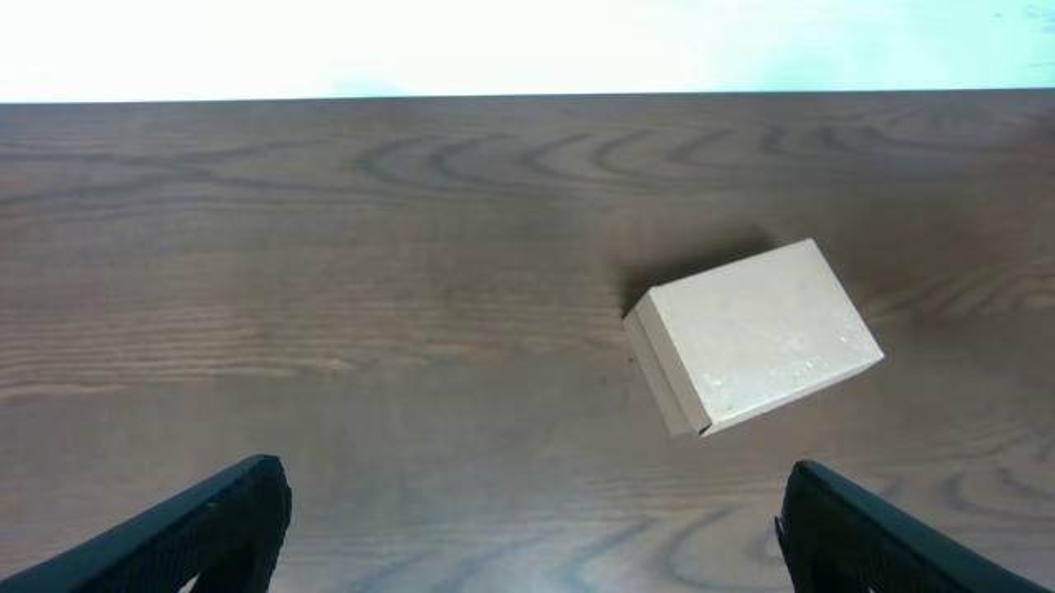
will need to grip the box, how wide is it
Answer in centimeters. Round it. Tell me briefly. Looks like 14 centimetres.
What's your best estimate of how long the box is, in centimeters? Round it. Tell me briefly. I'd put the box at 22 centimetres.
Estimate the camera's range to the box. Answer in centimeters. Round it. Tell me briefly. Approximately 51 centimetres.
